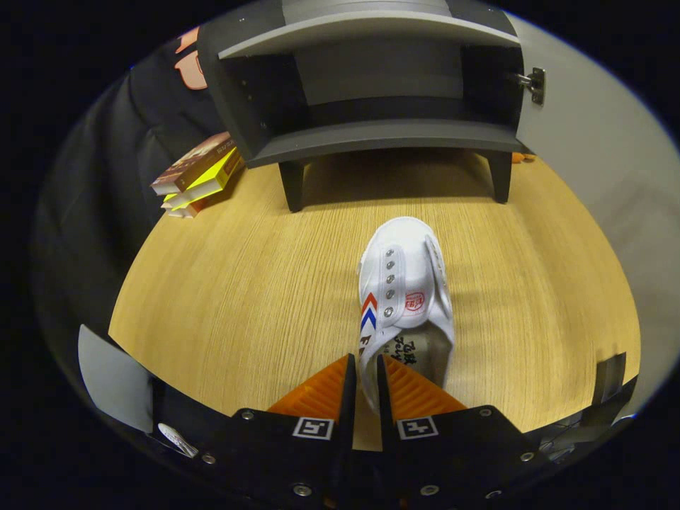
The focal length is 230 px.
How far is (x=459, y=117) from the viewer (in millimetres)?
236

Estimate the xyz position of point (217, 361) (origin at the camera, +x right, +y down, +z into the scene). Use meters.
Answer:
(-0.154, 0.144, 0.226)

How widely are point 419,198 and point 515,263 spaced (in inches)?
6.36

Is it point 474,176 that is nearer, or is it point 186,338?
point 186,338

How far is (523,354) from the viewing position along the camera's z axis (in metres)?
0.153

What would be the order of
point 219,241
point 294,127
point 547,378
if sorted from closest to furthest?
1. point 547,378
2. point 294,127
3. point 219,241

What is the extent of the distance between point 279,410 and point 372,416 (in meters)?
0.124

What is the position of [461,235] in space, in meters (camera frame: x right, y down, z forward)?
(0.144, -0.028, 0.250)

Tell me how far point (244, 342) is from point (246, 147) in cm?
25.3

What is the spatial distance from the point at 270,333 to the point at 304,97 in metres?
0.492

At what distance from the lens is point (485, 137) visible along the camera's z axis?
0.190 m

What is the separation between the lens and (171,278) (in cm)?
33.1

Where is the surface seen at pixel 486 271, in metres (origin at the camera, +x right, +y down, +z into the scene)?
(0.159, 0.020, 0.216)

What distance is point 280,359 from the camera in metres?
0.213

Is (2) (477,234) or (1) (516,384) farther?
(2) (477,234)

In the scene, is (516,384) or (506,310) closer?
(516,384)

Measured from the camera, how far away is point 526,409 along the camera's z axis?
0.115m

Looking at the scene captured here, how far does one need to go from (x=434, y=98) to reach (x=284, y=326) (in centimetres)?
50.8

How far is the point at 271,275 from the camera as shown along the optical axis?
27.7 cm

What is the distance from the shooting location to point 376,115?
0.878ft

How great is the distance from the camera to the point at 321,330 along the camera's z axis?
0.221 meters

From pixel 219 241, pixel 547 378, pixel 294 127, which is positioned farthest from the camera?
pixel 219 241

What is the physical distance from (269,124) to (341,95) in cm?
24.1
